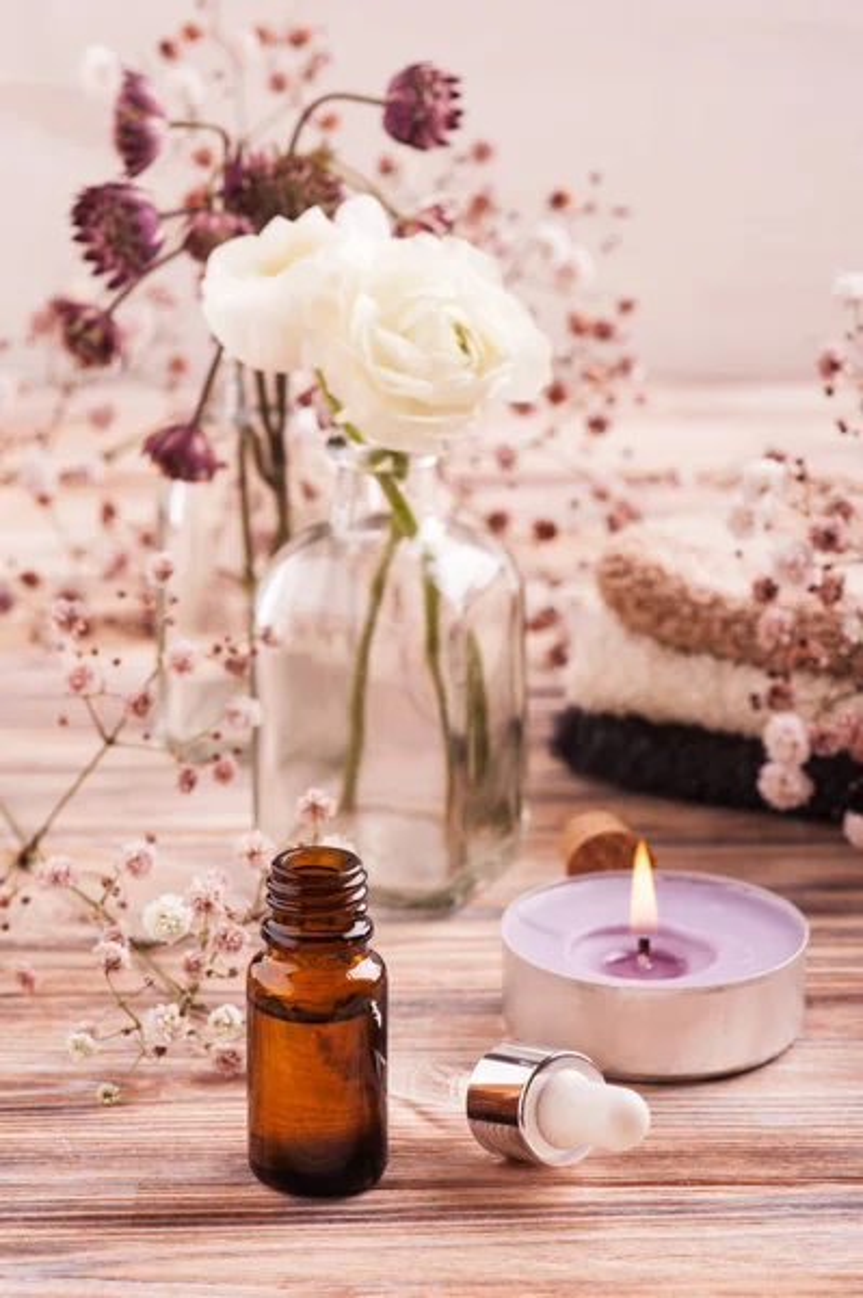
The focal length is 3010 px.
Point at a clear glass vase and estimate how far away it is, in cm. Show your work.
Location: (394, 682)
Edge pixels: (360, 448), (425, 907)
Span in pixels = √((425 - 360)² + (907 - 448)²) = 464 px
Physical span ≈ 9.9 cm
Depth = focal length × physical span / span in pixels = 3010 × 9.9 / 464 = 64.2 cm
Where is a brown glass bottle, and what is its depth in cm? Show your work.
Location: (316, 1032)
Edge pixels: (316, 846), (321, 1193)
Span in pixels = √((321 - 316)² + (1193 - 846)²) = 347 px
Physical span ≈ 5.9 cm
Depth = focal length × physical span / span in pixels = 3010 × 5.9 / 347 = 51.2 cm
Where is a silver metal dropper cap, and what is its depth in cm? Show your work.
Location: (518, 1097)
Edge pixels: (513, 1156), (528, 1045)
Span in pixels = √((528 - 513)² + (1156 - 1045)²) = 112 px
Physical span ≈ 1.9 cm
Depth = focal length × physical span / span in pixels = 3010 × 1.9 / 112 = 51.1 cm
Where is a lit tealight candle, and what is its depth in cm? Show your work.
Location: (656, 970)
Edge pixels: (505, 959), (801, 983)
Span in pixels = √((801 - 505)² + (983 - 959)²) = 297 px
Physical span ≈ 5.6 cm
Depth = focal length × physical span / span in pixels = 3010 × 5.6 / 297 = 56.8 cm
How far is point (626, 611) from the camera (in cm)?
71.0
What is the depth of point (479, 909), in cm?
64.2
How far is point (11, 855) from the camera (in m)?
0.68
